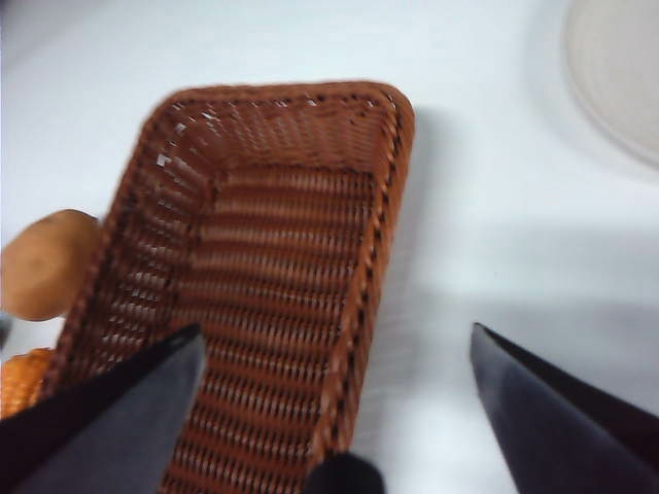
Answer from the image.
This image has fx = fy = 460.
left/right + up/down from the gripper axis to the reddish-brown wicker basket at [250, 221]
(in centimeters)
6.5cm to the left and 3.6cm down.
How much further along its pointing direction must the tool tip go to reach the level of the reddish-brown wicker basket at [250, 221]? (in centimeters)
Approx. 22.4cm.
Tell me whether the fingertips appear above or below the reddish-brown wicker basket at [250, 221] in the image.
Below.
